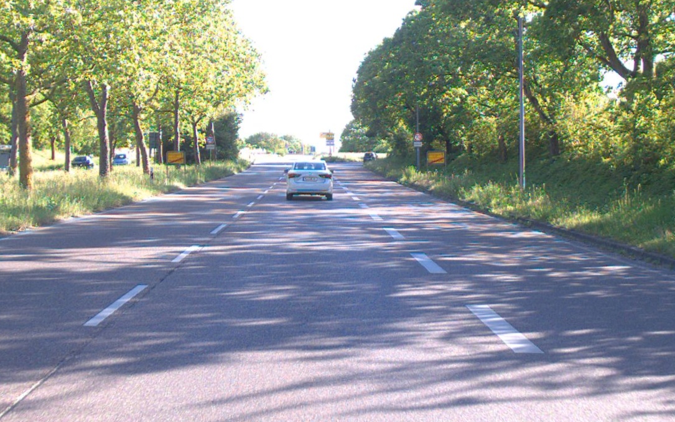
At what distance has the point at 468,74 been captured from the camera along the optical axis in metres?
49.5

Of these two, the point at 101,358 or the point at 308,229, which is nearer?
the point at 101,358

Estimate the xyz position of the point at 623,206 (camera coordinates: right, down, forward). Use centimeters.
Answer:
(685, -9, 2404)

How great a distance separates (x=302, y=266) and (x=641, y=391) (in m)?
8.91

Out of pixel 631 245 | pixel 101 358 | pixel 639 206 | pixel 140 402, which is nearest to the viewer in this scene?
pixel 140 402

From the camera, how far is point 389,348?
8.82m

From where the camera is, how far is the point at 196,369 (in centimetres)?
784

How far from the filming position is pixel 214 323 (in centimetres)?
999

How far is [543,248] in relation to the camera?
19454 mm

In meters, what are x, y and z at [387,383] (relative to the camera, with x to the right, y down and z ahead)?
(0.37, 1.19, 7.39)

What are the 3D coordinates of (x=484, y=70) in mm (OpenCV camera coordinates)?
(6376, -5800, 43056)

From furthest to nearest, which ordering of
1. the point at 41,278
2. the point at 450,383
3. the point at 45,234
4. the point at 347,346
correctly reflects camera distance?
the point at 45,234
the point at 41,278
the point at 347,346
the point at 450,383

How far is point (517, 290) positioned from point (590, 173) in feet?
72.6

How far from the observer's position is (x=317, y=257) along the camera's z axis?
55.7ft

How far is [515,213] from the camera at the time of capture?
93.9 feet

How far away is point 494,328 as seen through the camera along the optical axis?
9861 millimetres

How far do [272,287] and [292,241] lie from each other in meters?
7.51

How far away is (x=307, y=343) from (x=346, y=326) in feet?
2.69

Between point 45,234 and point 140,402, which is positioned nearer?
point 140,402

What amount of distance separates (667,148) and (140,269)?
17.4 m

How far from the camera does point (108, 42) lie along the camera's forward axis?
36605 mm

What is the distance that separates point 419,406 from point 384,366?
1.37 m

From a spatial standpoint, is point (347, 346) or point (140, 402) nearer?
point (140, 402)
